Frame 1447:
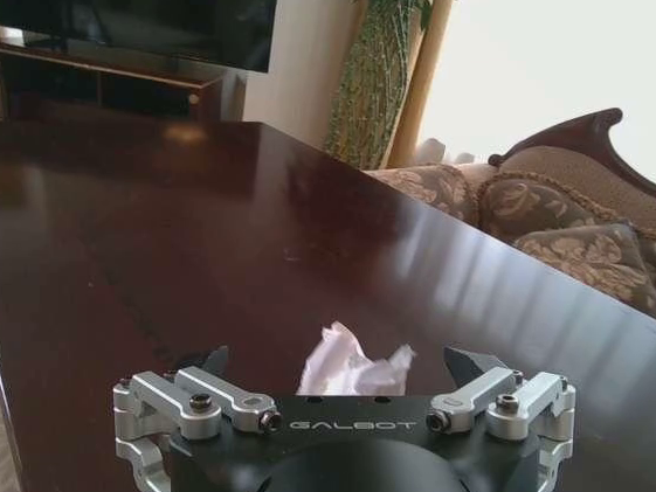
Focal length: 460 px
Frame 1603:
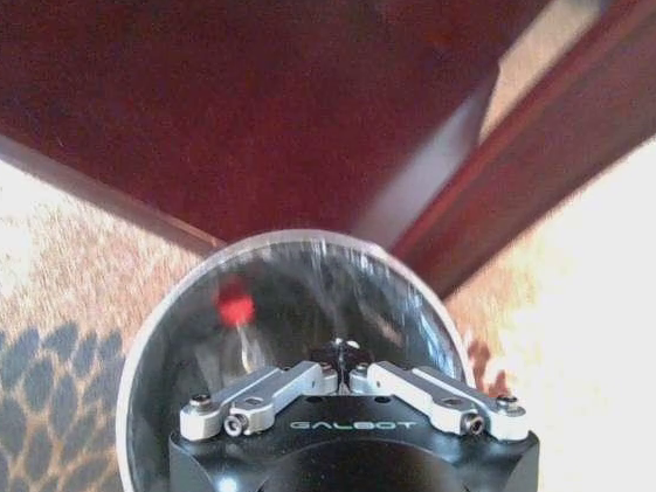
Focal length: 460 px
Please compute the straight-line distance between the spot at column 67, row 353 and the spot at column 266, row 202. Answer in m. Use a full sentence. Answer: Going straight from the spot at column 67, row 353 to the spot at column 266, row 202 covers 0.3 m.
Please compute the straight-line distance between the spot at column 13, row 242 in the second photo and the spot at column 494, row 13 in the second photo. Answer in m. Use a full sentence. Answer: Going straight from the spot at column 13, row 242 in the second photo to the spot at column 494, row 13 in the second photo covers 0.7 m.
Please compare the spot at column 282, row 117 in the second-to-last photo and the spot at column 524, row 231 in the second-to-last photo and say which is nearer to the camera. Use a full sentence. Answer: Out of the spot at column 282, row 117 in the second-to-last photo and the spot at column 524, row 231 in the second-to-last photo, closest to the camera is the spot at column 524, row 231 in the second-to-last photo.
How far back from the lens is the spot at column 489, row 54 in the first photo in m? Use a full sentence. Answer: As far as I can tell, the spot at column 489, row 54 in the first photo is 2.3 m from the camera.
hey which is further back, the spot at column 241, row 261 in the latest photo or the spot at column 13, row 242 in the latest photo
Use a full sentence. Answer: Checking the spot at column 241, row 261 in the latest photo against the spot at column 13, row 242 in the latest photo, the farther from the camera turns out to be the spot at column 13, row 242 in the latest photo.
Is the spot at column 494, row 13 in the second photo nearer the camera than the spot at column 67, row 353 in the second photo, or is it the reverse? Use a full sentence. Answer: Comparing the spot at column 494, row 13 in the second photo with the spot at column 67, row 353 in the second photo, the nearer to the camera is the spot at column 67, row 353 in the second photo.
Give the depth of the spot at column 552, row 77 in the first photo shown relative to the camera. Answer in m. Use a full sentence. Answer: Measured from the camera, the spot at column 552, row 77 in the first photo shown is 2.1 m away.
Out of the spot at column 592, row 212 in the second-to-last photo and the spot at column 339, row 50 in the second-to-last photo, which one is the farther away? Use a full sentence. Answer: Of the spot at column 592, row 212 in the second-to-last photo and the spot at column 339, row 50 in the second-to-last photo, the more distant from the viewpoint is the spot at column 339, row 50 in the second-to-last photo.
